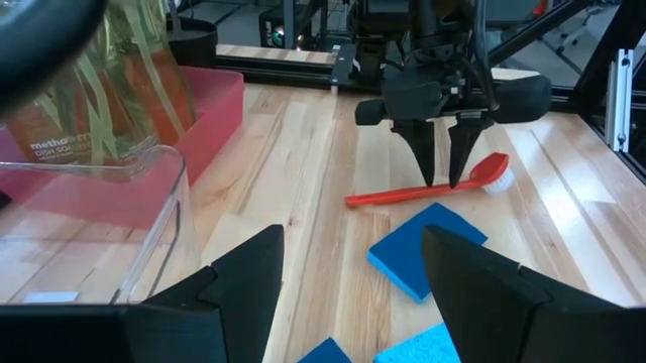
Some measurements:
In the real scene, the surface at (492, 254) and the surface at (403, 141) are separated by 15.4 inches, point to point.
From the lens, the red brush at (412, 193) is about 14.2 inches away.
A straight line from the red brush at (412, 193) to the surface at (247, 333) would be 12.3 inches long.
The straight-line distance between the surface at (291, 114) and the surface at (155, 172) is 10.3 inches.
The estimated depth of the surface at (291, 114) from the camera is 19.9 inches.
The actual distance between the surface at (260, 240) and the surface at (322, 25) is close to 112.6 inches.
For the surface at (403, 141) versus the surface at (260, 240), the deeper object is the surface at (403, 141).
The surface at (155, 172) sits 11.1 inches from the camera.
